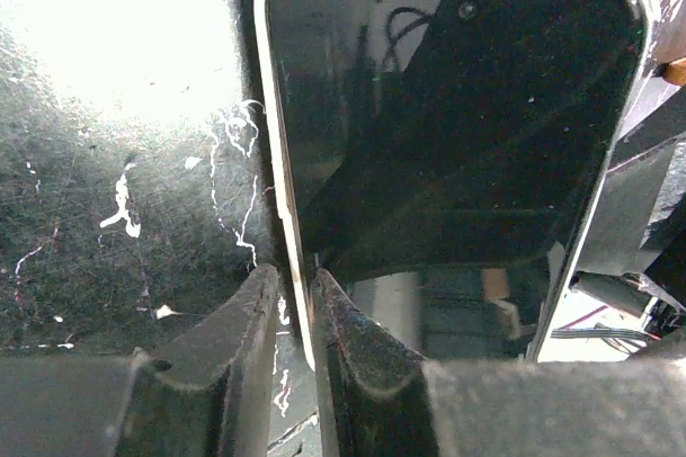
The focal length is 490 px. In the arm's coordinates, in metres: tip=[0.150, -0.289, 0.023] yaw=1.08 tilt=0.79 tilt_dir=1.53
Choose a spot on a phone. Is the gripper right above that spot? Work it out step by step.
Phone: at (451, 114)
Spot straight below the gripper: (275, 265)
Gap right in the picture: about 0.025 m
Gap up in the picture: about 0.054 m
Picture right, in the arm's axes = (cos(yaw), sin(yaw)) = (cos(1.08), sin(1.08)) = (0.471, 0.882)
Picture up, in the arm's axes = (-sin(yaw), cos(yaw)) = (-0.882, 0.471)
Move = gap right * picture right + gap up * picture up = 0.025 * (0.471, 0.882) + 0.054 * (-0.882, 0.471) = (-0.036, 0.047) m
New position = tip + move = (0.150, -0.289) + (-0.036, 0.047) = (0.114, -0.242) m
Distance to move = sqrt((-0.036)^2 + 0.047^2) = 0.059 m
Lined up (within 0.02 m)? 0.059 >= 0.02, so no
